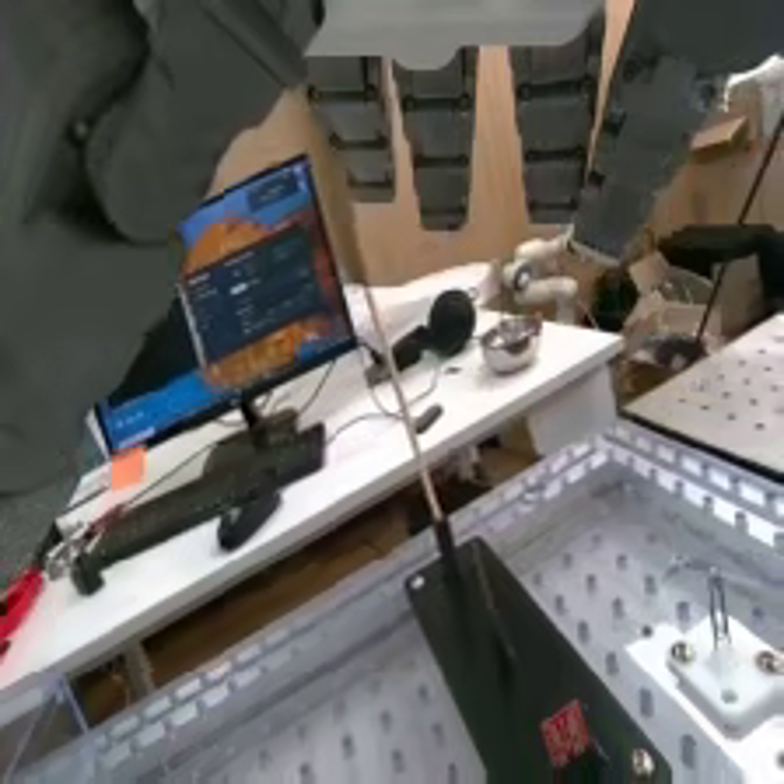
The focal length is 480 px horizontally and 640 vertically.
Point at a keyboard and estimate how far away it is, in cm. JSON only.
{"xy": [145, 526], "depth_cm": 85.2}
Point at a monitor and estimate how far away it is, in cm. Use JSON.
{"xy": [260, 302], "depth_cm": 100.3}
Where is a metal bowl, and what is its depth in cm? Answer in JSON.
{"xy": [509, 348], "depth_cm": 84.0}
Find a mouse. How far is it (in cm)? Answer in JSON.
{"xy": [239, 526], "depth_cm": 69.5}
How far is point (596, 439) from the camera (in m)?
0.452
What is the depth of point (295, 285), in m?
1.005
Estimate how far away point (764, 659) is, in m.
0.223
